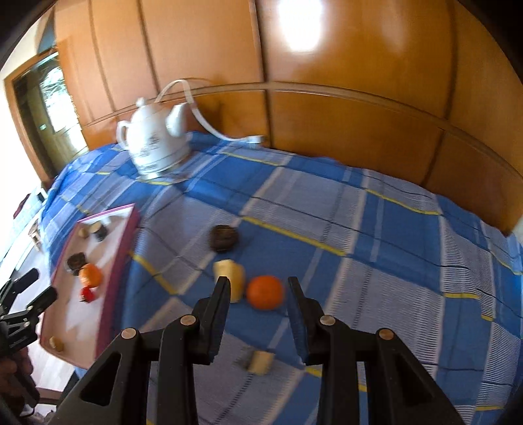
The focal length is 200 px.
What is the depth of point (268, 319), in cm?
21.1
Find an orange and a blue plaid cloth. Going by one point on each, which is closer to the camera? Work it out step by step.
Orange: pixel (264, 289), depth: about 20.3 cm
Blue plaid cloth: pixel (384, 251), depth: about 24.8 cm
Comparison: 20.3 < 24.8
Closer: orange
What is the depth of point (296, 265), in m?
0.254
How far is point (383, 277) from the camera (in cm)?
22.4
